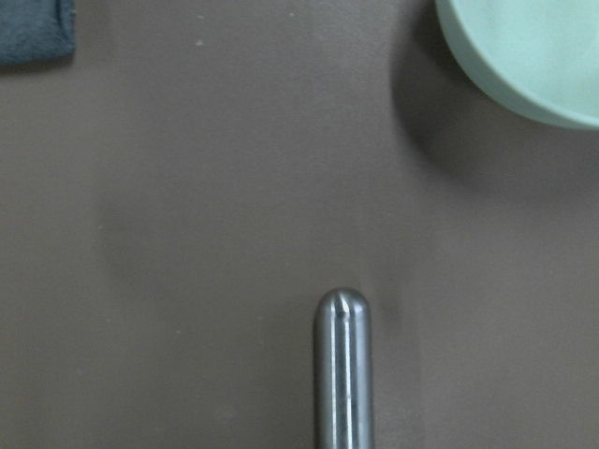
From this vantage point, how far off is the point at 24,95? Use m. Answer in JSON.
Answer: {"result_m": 0.211}
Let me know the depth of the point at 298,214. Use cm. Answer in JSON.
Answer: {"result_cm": 21.1}
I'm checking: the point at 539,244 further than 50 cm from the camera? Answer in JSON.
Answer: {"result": false}
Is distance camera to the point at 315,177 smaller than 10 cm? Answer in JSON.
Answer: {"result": false}
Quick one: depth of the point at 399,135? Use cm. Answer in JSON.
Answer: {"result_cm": 21.1}
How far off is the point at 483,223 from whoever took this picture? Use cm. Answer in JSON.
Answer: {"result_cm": 21.1}
